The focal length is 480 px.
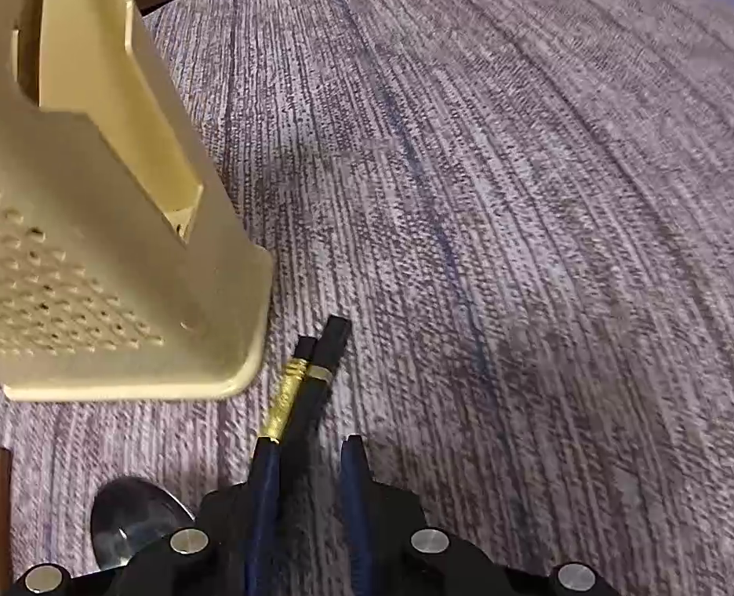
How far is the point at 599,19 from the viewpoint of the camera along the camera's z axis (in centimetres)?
24.4

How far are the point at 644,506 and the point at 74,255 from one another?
6.09 inches

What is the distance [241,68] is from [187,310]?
217mm

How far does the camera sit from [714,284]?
0.137 metres

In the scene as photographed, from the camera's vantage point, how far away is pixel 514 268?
15.7 cm

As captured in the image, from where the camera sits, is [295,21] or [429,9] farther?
[295,21]

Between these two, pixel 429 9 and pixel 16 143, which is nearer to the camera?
pixel 16 143

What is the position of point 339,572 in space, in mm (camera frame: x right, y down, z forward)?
(-6, 74, 115)

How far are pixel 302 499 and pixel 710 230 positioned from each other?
17.4 centimetres

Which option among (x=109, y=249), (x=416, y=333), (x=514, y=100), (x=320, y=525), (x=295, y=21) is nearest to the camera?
(x=109, y=249)

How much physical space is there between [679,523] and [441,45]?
25.4cm

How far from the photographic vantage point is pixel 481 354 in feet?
0.471

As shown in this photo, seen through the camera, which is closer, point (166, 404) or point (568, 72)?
point (166, 404)

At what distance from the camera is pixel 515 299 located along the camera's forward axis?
0.151 metres

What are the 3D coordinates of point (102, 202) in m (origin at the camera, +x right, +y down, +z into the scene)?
(-0.052, -0.020, 0.085)

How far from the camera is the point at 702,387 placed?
0.121 m

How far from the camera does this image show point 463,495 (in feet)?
0.396

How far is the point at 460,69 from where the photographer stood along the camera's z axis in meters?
0.229

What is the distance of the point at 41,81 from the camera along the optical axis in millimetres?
105

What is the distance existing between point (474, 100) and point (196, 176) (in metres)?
0.143

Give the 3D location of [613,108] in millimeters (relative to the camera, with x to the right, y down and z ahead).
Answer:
(118, -89, 194)

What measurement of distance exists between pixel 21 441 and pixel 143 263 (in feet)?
0.415

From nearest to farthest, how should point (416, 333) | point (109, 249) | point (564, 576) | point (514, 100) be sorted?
1. point (564, 576)
2. point (109, 249)
3. point (416, 333)
4. point (514, 100)
